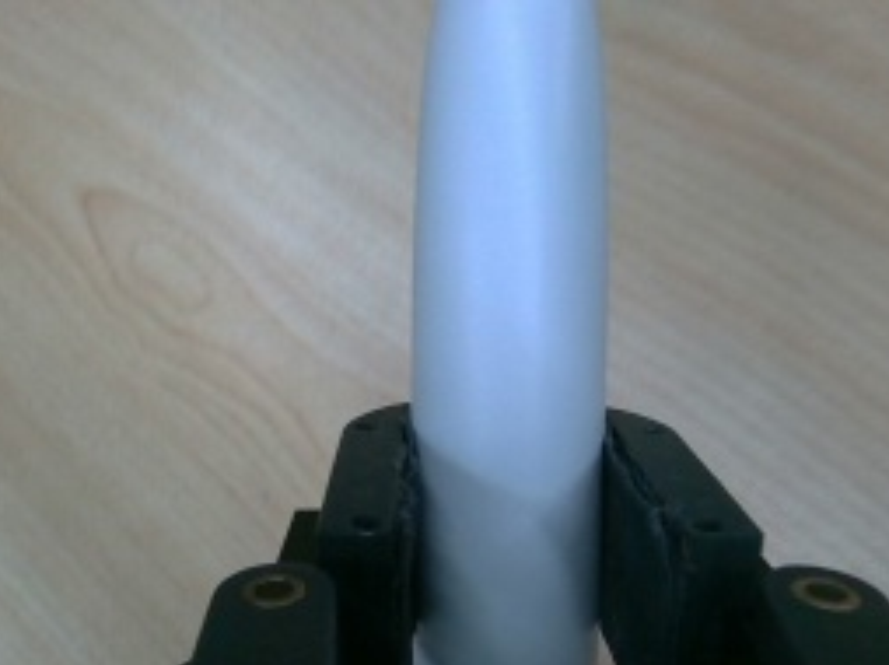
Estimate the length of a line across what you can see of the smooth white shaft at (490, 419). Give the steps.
True span ≈ 2.3 cm
Endpoints: (413, 419), (602, 420)
Apparent span = √((602 - 413)² + (420 - 419)²) = 189 px
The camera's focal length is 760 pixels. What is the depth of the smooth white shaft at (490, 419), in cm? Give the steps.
Depth = focal length · true span / apparent span = 760 · 2.3 / 189 = 9.2 cm
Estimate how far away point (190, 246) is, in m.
0.181
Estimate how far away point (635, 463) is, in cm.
8.8
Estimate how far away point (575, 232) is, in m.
0.087
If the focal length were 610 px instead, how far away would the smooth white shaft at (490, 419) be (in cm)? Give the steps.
Depth = focal length · true span / apparent span = 610 · 2.3 / 189 = 7.4 cm
